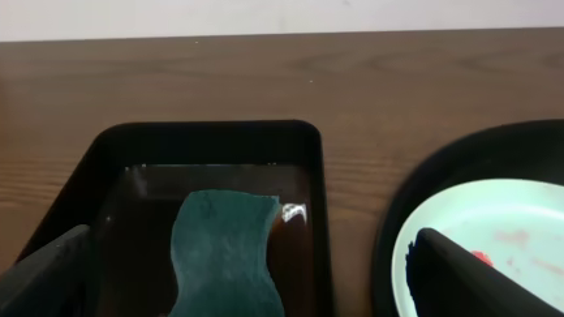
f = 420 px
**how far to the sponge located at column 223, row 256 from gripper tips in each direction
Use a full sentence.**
My fingers reach the sponge located at column 223, row 256 once I move 18 millimetres to the left, 127 millimetres down and 119 millimetres forward.

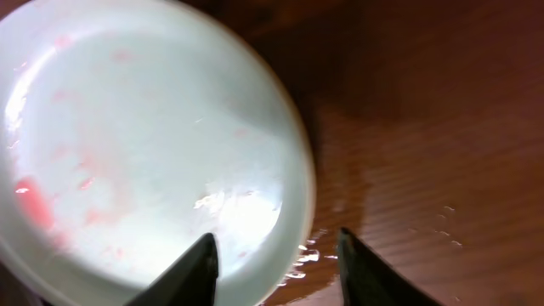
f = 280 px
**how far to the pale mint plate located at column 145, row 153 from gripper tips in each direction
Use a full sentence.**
My fingers reach the pale mint plate located at column 145, row 153 once I move 70 millimetres to the left, 6 millimetres up and 68 millimetres forward.

